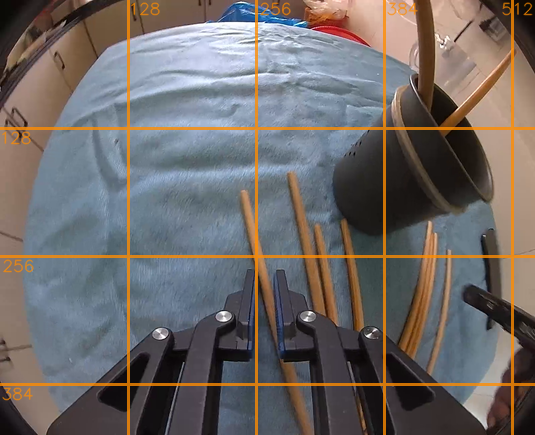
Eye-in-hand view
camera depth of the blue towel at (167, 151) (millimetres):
141
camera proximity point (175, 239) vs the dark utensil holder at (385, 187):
dark utensil holder at (385, 187)
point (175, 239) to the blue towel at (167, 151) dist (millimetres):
71
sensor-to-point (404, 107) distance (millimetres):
71
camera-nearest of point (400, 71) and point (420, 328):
point (420, 328)
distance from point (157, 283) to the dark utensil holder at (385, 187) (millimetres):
152
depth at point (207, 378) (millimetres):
45
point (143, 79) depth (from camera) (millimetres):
156
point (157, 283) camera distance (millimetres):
118
